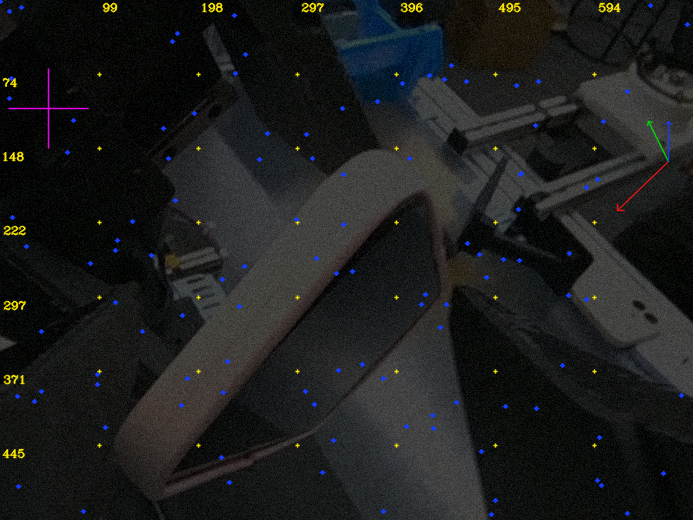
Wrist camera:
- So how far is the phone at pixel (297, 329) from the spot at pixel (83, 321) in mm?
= 39
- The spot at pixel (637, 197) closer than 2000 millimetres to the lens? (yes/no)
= No.
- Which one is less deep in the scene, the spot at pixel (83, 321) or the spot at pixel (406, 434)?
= spot at pixel (83, 321)
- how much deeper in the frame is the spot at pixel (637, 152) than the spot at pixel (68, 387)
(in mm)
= 839
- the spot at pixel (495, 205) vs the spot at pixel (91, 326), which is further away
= spot at pixel (495, 205)
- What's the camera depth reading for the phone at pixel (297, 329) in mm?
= 122
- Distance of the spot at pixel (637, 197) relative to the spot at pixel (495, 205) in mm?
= 1943
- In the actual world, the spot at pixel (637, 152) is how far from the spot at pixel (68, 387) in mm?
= 972
